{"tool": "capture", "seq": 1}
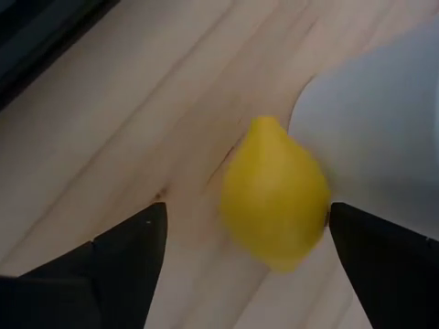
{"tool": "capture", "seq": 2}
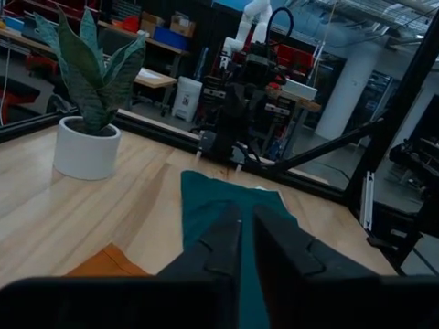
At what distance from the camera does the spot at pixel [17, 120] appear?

roughly 99.8 inches

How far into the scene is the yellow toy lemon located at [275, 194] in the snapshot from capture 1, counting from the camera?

roughly 4.2 inches

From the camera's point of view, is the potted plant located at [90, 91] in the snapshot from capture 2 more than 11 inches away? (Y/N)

Y

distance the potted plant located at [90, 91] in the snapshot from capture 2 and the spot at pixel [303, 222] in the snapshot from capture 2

roughly 17.9 inches

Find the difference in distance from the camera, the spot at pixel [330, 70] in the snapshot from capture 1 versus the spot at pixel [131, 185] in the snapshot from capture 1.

roughly 1.1 inches

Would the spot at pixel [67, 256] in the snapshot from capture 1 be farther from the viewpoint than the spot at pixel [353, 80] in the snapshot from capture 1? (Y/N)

N

